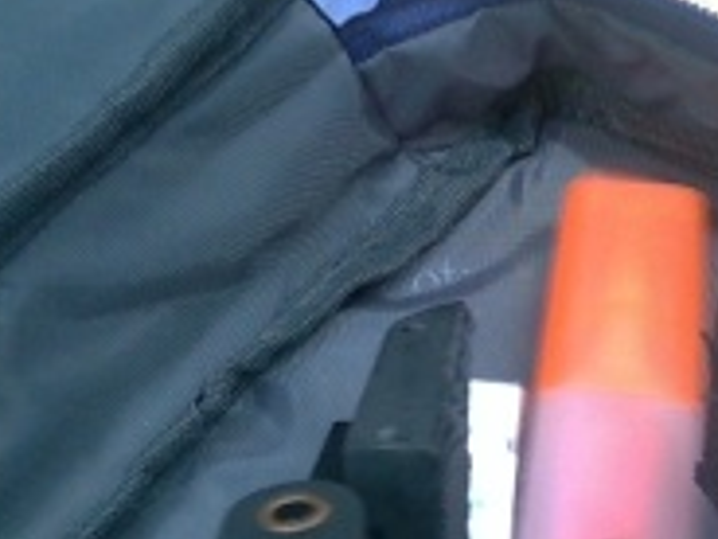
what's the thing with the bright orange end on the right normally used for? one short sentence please it looks like a highlighter, which is used for marking text so it stands out.
When you look at this photo, can you tell me which of the two, the point at [700, 294] or the point at [44, 48], is positioned farther away from the camera that took it? point at [44, 48]
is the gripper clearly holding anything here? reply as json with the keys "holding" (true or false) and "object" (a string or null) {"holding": false, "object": null}
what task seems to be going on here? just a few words maybe packing or unpacking a fabric case
Compute the depth of the point at [302, 25] in camera coordinates. (in cm) Just the number. 14.6
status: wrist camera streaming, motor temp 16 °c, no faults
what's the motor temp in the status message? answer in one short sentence the motor temp is 16 °c.
The orange highlighter at pixel [610, 443] is it farther from camera than the point at [634, 60]? No
